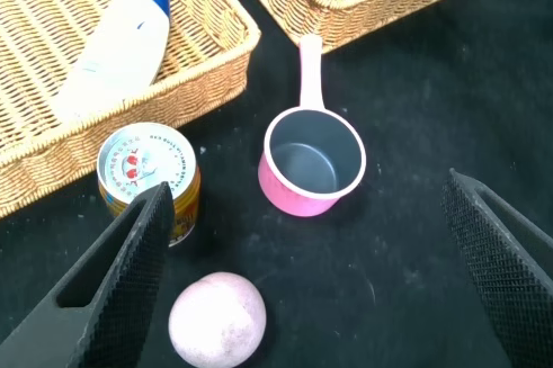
(1) Would a robot be mistaken if it reported that the pink cup appears right of the ball in the camera image?
Solution: No.
(2) If you widened the canvas to add room next to the pink cup on the side away from the ball, which edge would you extend, left or right?
Solution: Right.
(3) Counting pixel rows from the top of the image, which of the pink cup or the ball has the higher row index?
Solution: The ball.
